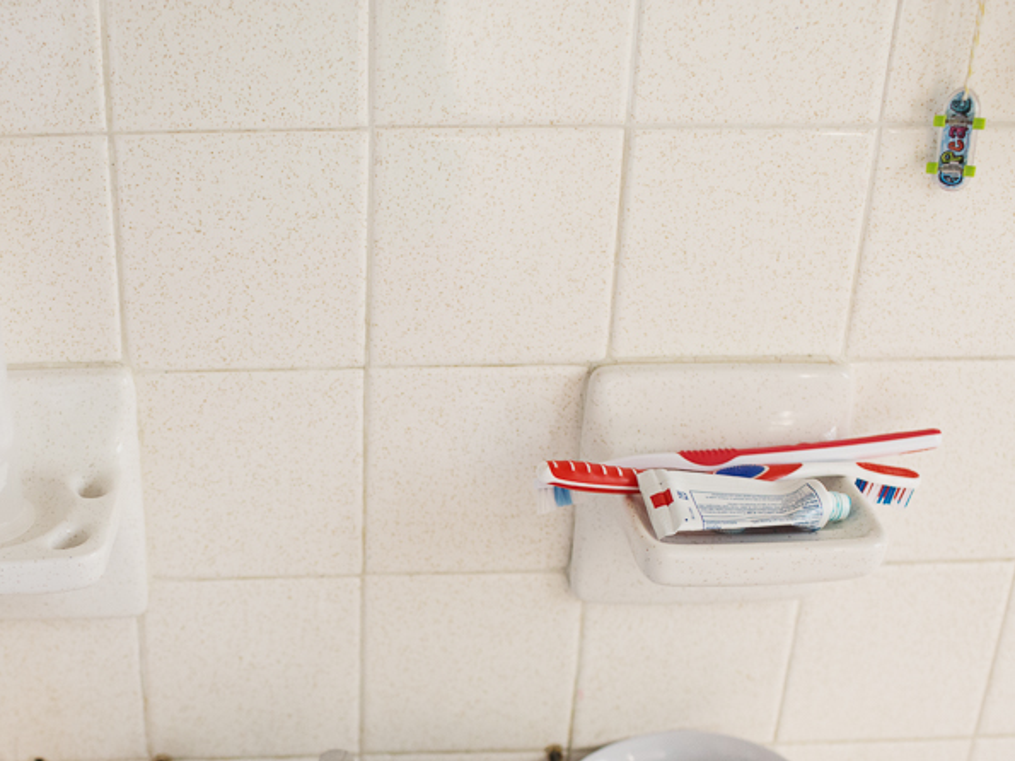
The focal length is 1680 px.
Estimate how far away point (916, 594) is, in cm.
86.7
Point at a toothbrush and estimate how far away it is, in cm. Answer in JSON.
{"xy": [725, 459], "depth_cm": 79.2}
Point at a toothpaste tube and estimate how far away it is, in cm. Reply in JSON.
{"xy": [736, 502], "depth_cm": 76.5}
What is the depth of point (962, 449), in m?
0.831
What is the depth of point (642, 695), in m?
0.888
